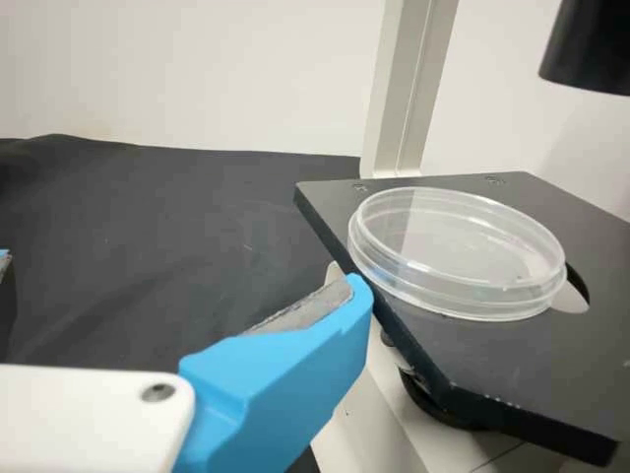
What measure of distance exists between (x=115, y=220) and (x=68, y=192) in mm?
133

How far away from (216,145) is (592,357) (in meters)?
0.918

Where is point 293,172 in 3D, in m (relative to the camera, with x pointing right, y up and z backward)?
(-0.045, 0.130, -0.885)

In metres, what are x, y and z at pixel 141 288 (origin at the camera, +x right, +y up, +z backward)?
(-0.201, -0.061, -0.497)

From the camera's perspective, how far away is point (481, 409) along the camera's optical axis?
0.135m

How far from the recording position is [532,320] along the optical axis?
0.170 metres

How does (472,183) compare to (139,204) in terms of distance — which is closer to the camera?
(472,183)

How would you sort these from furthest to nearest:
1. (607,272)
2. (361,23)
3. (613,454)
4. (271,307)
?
(361,23), (271,307), (607,272), (613,454)

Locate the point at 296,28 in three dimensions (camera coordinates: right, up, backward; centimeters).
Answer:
(-3.8, 41.9, -87.1)

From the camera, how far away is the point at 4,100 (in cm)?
89.5

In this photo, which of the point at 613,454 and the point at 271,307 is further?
the point at 271,307

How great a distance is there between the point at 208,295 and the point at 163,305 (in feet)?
0.163

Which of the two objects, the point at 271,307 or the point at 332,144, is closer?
the point at 271,307

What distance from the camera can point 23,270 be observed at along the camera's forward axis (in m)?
0.506

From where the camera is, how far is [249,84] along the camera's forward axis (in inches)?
36.06

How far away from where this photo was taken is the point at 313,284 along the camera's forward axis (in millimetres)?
534

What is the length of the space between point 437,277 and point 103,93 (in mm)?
938

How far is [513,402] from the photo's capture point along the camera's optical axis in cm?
13.2

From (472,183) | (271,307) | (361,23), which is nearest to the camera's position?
(472,183)

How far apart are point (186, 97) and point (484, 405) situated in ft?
3.014

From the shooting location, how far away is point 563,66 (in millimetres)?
162

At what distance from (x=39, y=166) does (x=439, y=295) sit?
0.831 meters

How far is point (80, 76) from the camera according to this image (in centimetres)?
88.2
